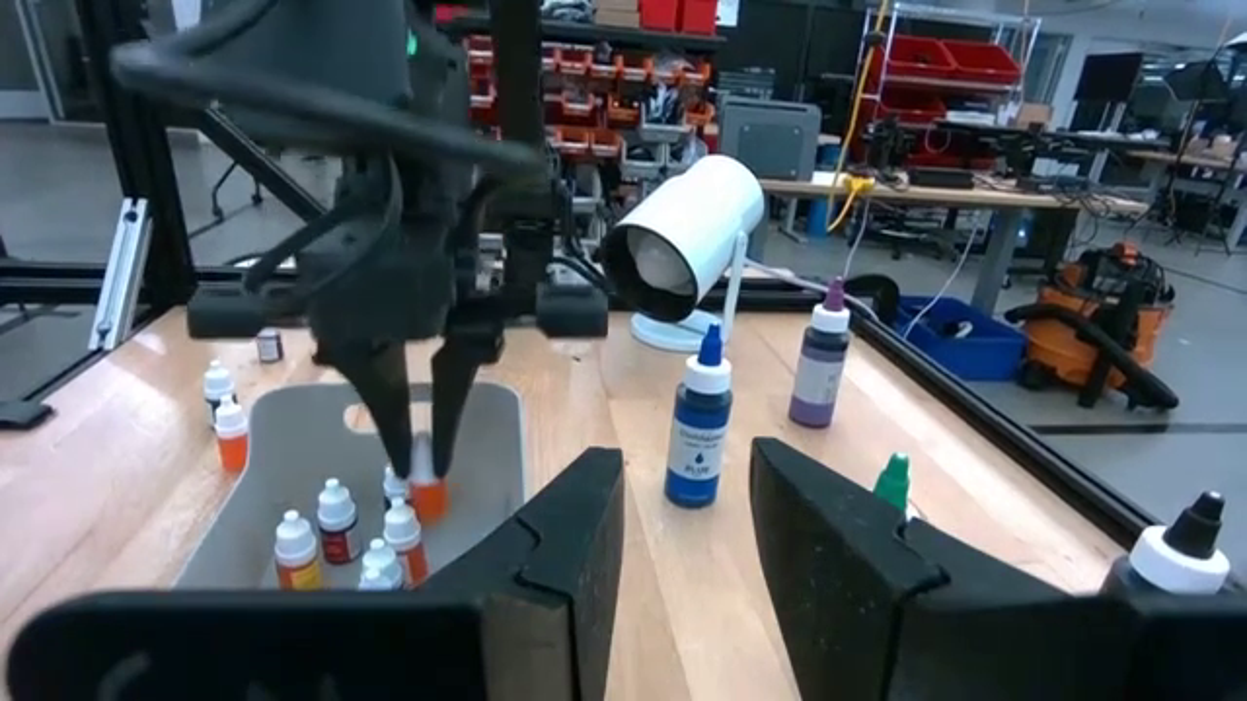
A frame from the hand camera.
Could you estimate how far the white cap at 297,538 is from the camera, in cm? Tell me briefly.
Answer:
It's 28.8 centimetres away.
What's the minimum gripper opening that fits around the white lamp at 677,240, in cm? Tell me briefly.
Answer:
Close to 12.3 centimetres.
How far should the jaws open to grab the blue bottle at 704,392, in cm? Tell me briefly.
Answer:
Best guess: 3.0 centimetres.
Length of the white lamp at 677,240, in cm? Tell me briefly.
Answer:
Around 18.2 centimetres, longest side.
